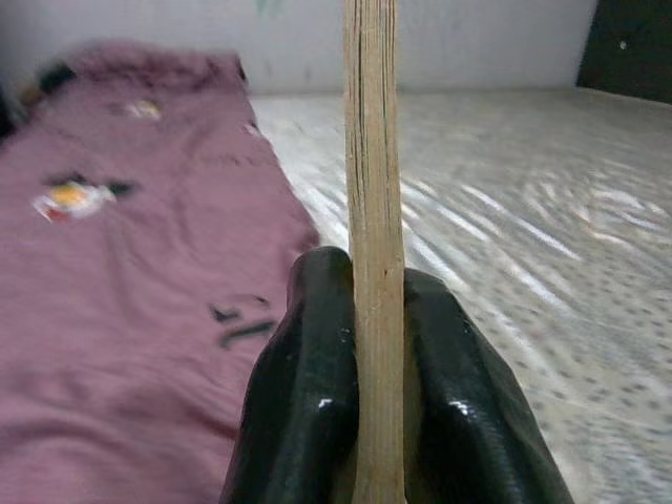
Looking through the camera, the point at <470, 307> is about 0.382 metres away.
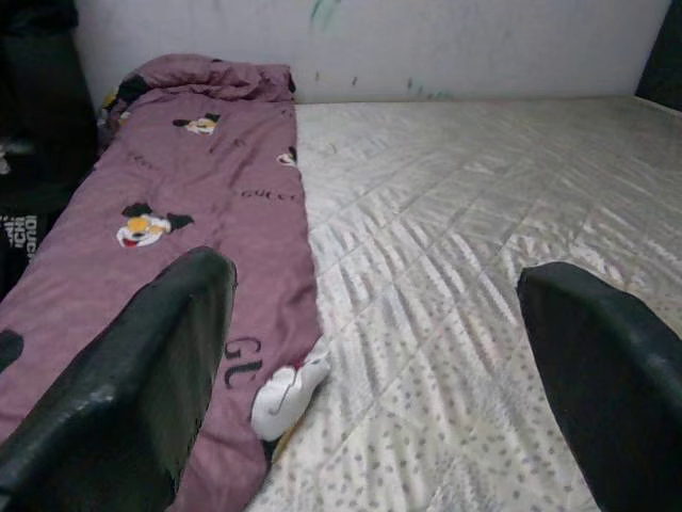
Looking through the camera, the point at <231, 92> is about 1.262 metres away.
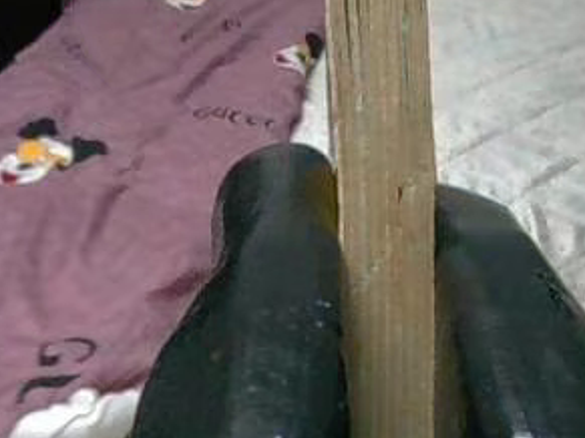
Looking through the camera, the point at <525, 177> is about 0.815 metres away.
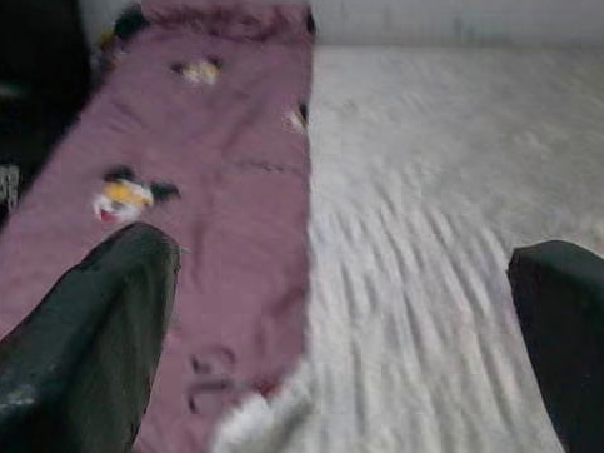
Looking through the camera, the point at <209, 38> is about 1.260 metres away.
